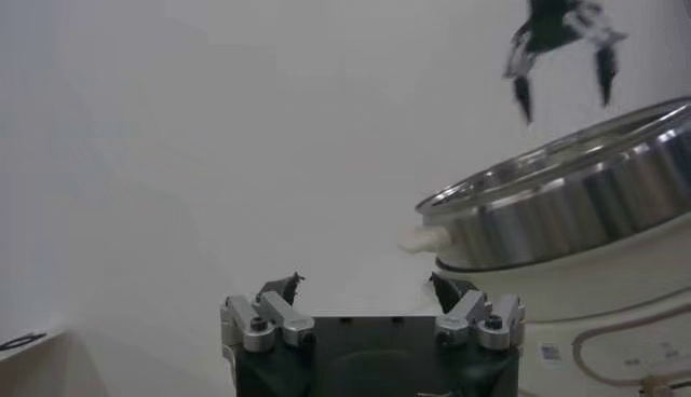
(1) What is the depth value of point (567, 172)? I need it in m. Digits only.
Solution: 0.281
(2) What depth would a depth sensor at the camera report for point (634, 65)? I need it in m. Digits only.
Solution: 0.856
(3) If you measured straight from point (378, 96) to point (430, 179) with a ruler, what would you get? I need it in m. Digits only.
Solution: 0.201
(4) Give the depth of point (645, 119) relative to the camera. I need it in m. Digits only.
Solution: 0.399
